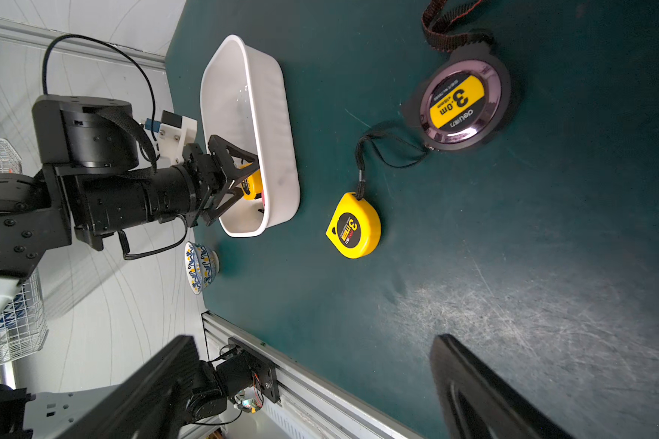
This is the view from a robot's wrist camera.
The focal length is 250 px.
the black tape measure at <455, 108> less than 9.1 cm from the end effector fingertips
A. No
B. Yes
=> A
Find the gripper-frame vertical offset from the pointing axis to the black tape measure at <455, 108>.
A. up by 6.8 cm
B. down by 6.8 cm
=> A
